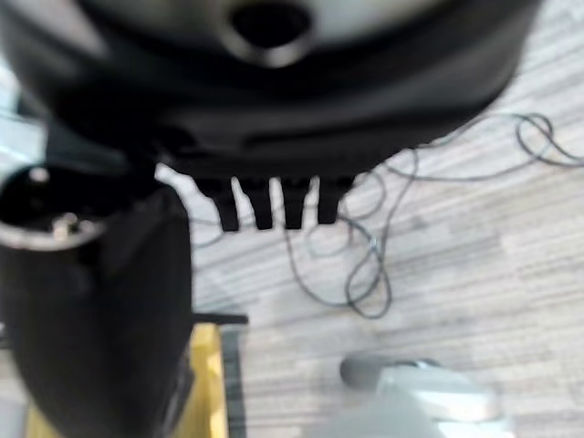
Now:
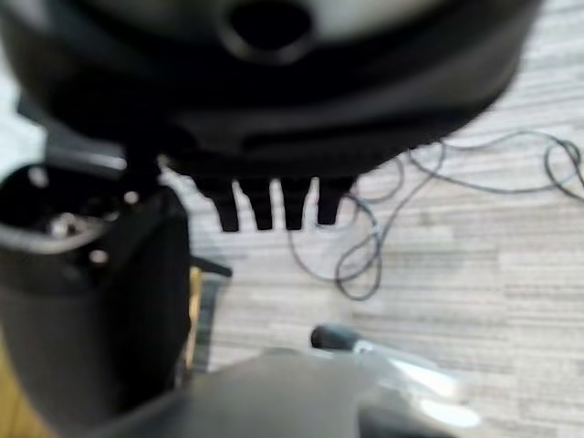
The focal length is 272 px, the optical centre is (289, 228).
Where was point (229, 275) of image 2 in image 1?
[246, 321]
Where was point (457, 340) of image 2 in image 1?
[486, 337]
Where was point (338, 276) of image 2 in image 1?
[349, 299]
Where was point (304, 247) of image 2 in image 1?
[310, 277]
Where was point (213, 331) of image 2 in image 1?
[242, 383]
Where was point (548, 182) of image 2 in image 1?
[528, 157]
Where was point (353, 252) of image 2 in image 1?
[358, 271]
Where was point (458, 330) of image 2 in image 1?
[484, 326]
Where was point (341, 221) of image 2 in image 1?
[338, 242]
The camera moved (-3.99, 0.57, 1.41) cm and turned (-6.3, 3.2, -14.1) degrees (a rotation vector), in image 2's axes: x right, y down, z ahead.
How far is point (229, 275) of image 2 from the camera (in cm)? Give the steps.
Same point in image 1: (246, 321)
Lens distortion: small
With the camera's turn undone = (246, 321) rotated by (6.3, -3.2, 14.1) degrees = (214, 275)
Shift in x = 214 - 229 = -15 px
Pixels from centre = 214 - 289 = -75 px
Depth = (focal length · move right - pixels from centre · move ahead) / shift = (272 · (-3.99) - (-75) · 1.41) / (-15) = (-1085.28 - (-105.75)) / (-15) = -979.53 / (-15) = 65.3 cm
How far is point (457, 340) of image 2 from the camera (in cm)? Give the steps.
Same point in image 1: (486, 337)
Lens distortion: small
With the camera's turn undone = (486, 337) rotated by (6.3, -3.2, 14.1) degrees = (430, 340)
Shift in x = 430 - 457 = -27 px
Pixels from centre = 430 - 289 = 141 px
Depth = (focal length · move right - pixels from centre · move ahead) / shift = (272 · (-3.99) - 141 · 1.41) / (-27) = (-1085.28 - 198.81) / (-27) = -1284.09 / (-27) = 47.6 cm
